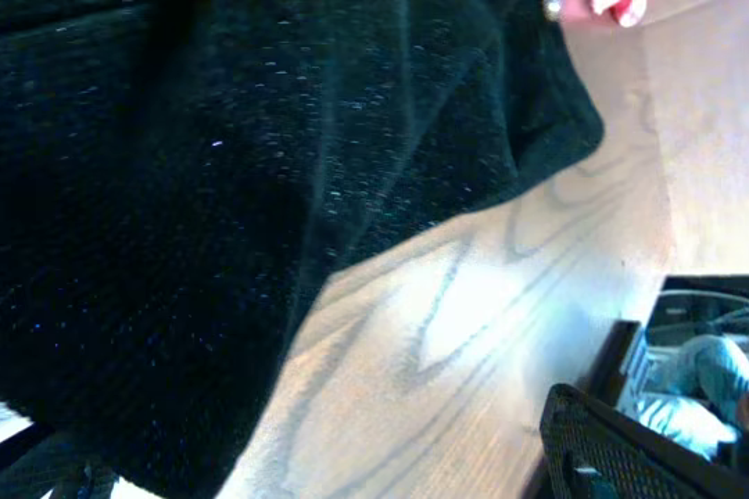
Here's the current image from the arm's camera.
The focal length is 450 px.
(1) How far is the black fabric garment at (160, 160) laterally from where the fingertips are?
Solution: 4.6 cm left
(2) For the black fabric garment at (160, 160), give the up-or-down offset from the gripper's boresight in the wrist image.
Solution: 3.9 cm up
(3) Please estimate how far the black fabric garment at (160, 160) lies ahead of the gripper tips along its pointing axis.
Solution: about 5.4 cm
